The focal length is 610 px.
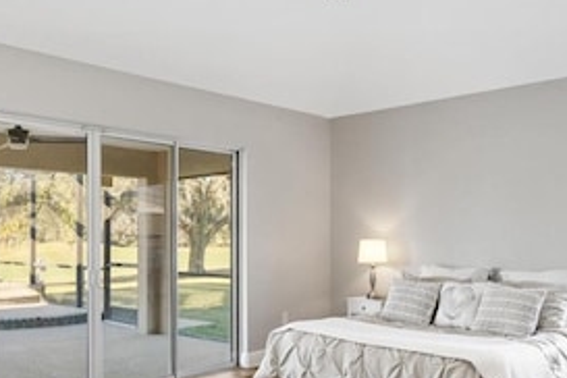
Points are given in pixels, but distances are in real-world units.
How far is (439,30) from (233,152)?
84.2 inches

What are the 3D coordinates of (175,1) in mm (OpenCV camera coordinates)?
(-772, -1296, 4384)

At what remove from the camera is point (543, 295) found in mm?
4629

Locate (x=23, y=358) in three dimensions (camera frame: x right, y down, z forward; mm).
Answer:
(-1938, 1263, 4304)

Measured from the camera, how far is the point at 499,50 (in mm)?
5255

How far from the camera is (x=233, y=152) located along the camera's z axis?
19.7ft

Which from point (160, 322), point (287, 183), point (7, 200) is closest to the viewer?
point (7, 200)

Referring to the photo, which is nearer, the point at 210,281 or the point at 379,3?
the point at 379,3

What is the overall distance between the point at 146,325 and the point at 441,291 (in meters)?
2.54

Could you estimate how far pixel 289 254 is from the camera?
6378 mm

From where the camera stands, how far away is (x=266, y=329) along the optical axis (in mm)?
6040

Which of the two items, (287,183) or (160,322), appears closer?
(160,322)

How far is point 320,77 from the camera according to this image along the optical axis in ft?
19.7

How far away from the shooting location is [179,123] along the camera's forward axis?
214 inches

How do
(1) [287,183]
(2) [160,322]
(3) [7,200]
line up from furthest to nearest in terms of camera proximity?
1. (1) [287,183]
2. (2) [160,322]
3. (3) [7,200]

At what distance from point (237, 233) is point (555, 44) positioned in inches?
123

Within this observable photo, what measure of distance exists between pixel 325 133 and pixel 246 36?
2136 millimetres

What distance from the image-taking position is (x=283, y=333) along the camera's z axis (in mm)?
4527

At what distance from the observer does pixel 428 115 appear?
6.19 metres

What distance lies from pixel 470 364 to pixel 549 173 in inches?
100

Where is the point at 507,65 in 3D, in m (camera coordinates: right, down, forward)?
(1.86, -1.01, 5.41)

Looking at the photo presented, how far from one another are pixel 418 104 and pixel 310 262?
1958mm

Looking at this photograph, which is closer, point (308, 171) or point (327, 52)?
point (327, 52)
